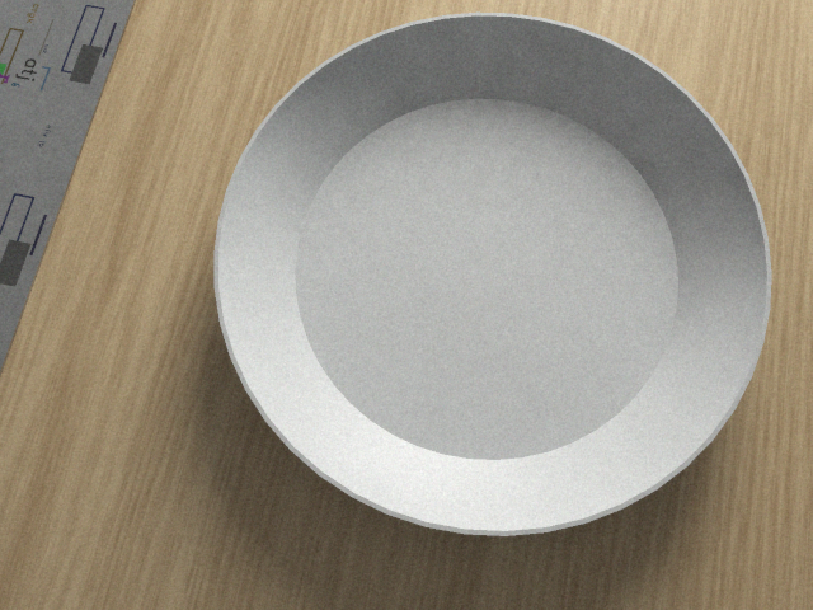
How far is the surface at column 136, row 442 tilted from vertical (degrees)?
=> 90°.
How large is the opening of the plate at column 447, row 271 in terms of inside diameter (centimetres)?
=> 18 centimeters.
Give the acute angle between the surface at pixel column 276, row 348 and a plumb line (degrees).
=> 52°.
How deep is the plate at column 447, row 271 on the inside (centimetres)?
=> 2 centimeters.
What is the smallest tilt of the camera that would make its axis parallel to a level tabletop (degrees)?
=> 73°.
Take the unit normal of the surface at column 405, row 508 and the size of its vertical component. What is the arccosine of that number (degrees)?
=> 46°.
